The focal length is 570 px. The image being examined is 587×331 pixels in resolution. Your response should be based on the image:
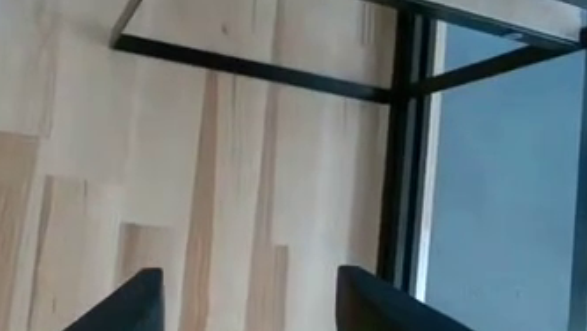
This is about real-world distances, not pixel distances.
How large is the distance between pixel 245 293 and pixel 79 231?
0.371 ft

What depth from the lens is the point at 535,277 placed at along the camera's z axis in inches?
66.20

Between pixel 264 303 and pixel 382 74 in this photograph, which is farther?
pixel 382 74

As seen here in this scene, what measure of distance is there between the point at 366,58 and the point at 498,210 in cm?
132.1

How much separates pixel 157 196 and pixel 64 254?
6.6cm

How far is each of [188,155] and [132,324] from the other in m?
0.285

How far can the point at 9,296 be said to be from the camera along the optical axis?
29.7 centimetres

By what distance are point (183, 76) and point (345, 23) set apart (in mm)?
127

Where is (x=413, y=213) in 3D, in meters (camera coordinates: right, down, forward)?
(0.081, 0.034, 0.414)

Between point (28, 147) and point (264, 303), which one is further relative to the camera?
point (264, 303)

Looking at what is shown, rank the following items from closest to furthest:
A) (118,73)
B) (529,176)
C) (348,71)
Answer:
(118,73) < (348,71) < (529,176)

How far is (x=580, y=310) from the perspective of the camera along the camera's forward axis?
5.766 feet

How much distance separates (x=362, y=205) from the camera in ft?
1.350

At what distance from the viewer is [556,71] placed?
1777mm

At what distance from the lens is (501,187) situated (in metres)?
1.644

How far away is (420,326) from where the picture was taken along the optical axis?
8.1 centimetres

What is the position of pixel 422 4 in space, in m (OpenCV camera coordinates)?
(0.053, -0.068, 0.259)

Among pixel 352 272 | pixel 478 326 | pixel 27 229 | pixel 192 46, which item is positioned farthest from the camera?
pixel 478 326

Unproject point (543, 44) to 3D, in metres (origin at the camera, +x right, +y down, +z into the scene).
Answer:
(0.115, -0.056, 0.291)

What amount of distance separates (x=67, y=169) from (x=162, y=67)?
86mm

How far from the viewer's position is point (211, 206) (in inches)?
14.12

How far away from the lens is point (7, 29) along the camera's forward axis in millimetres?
307

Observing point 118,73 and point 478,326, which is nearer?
point 118,73
